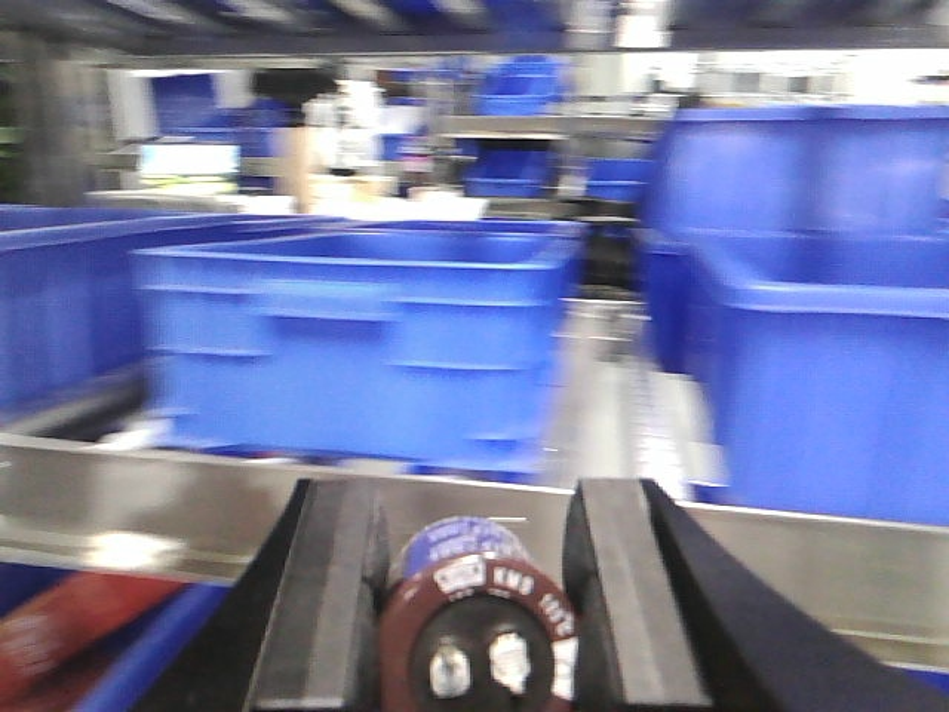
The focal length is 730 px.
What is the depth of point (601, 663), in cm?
8.5
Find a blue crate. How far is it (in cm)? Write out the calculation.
Position in the image: (393, 341)
Edges: (150, 346), (552, 346)
Size in pixels = 552 - 150 = 402 px
True size ≈ 32.4 cm
Distance = focal length × true size / size in pixels = 730 × 32.4 / 402 = 58.8 cm
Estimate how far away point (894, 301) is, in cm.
46.3
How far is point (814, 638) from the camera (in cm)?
7.4
